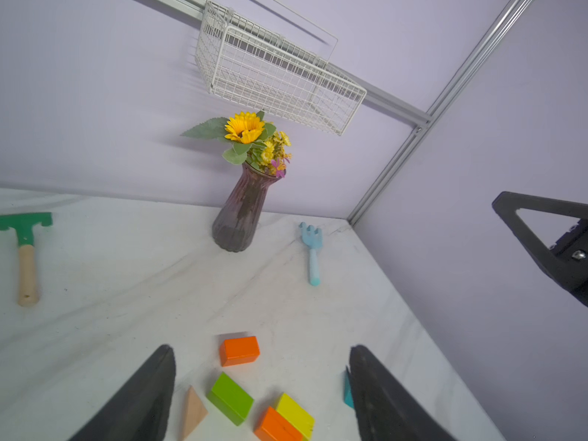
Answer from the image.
(1) How far do you reckon the light blue fork at pixel (312, 253) is from the surface at (404, 245) (mm)? A rough figure will do.
Solution: 357 millimetres.
(2) Depth reading at the surface at (404, 245) (mm)? A rough figure will do.
Solution: 870 millimetres.
(3) Calculate the distance from the surface at (539, 161) to the surface at (454, 129). (Unit: mm) A rough figure will do.
Solution: 208 millimetres.
